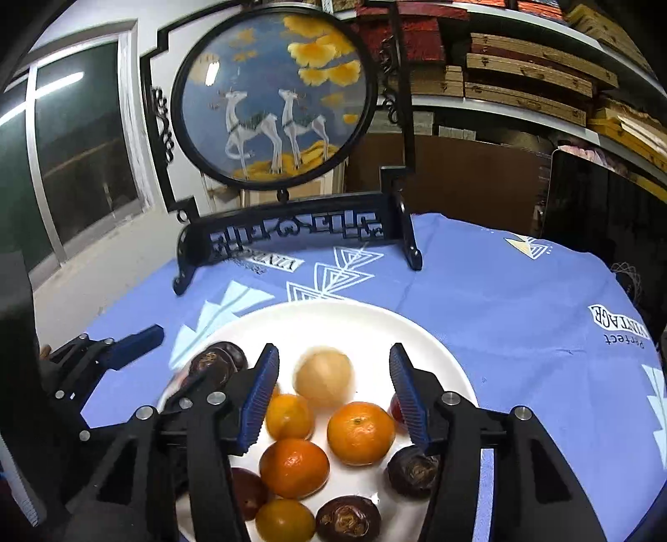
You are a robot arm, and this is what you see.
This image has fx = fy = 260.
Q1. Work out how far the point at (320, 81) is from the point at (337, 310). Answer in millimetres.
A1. Roughly 300 millimetres.

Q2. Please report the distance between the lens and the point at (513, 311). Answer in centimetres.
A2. Looks like 26.0 centimetres.

